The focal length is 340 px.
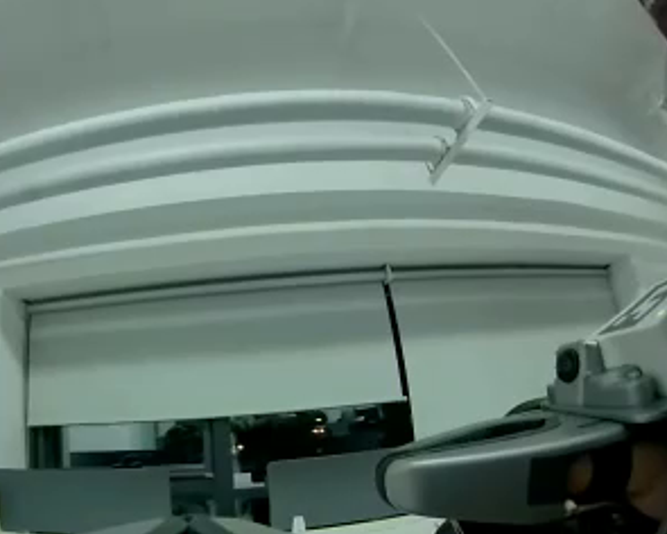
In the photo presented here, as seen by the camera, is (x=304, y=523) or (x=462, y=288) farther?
(x=462, y=288)

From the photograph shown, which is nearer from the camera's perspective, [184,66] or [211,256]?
[211,256]

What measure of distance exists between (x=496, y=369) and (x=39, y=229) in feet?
7.166

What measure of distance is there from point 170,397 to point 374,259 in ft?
3.671

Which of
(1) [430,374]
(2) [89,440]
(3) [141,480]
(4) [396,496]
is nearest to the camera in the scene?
(4) [396,496]

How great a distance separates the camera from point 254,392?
1.341 meters

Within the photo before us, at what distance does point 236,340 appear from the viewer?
55.79 inches

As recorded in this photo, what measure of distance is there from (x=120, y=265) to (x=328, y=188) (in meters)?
0.914

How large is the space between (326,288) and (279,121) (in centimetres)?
79.5

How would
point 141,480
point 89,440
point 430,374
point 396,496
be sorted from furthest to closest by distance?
1. point 430,374
2. point 89,440
3. point 141,480
4. point 396,496

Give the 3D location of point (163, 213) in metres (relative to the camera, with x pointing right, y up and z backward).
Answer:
(-0.646, 0.239, -1.261)

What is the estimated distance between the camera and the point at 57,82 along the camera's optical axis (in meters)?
1.593

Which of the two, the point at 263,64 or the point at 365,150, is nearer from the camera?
the point at 365,150

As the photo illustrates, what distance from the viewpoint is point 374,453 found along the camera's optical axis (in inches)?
43.36

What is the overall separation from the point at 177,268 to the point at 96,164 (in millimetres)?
517

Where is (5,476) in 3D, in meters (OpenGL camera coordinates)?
(-1.082, -0.701, -0.641)

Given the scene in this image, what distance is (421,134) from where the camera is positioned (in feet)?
5.178

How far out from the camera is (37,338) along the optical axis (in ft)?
3.726

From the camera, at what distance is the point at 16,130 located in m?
1.439

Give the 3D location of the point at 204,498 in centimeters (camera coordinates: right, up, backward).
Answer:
(-46.8, -95.8, -112.9)

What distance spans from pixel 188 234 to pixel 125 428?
895mm

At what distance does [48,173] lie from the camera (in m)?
0.950

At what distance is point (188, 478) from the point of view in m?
1.151
